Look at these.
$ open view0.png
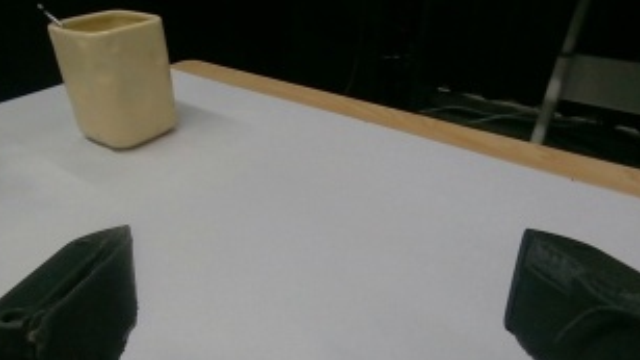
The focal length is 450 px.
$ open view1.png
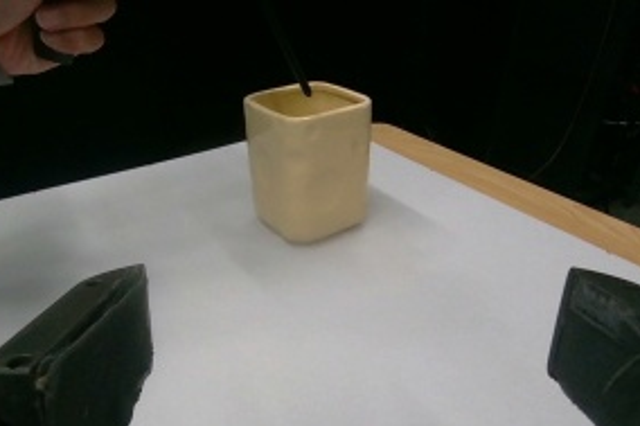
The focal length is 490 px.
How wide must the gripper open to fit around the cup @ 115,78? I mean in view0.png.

~10 centimeters.

